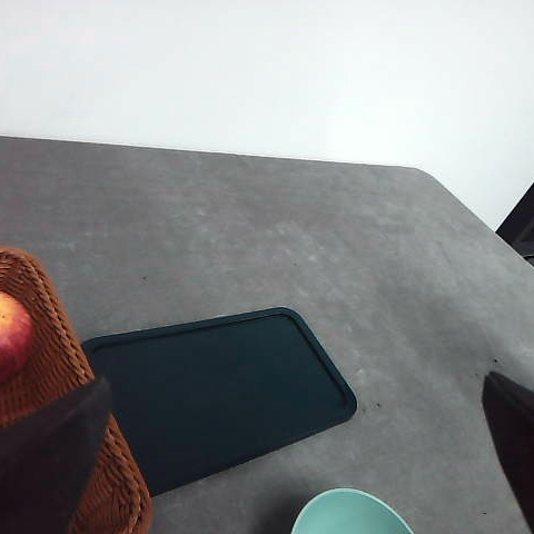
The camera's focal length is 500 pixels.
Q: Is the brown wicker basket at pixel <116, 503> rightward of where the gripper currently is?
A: No
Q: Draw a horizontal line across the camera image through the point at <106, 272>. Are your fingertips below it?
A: Yes
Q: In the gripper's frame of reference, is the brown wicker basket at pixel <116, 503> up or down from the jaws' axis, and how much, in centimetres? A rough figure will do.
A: Down: 20 centimetres
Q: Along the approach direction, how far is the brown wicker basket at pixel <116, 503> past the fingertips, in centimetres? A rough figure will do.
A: 16 centimetres
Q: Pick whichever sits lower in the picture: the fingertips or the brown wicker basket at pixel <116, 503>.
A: The brown wicker basket at pixel <116, 503>
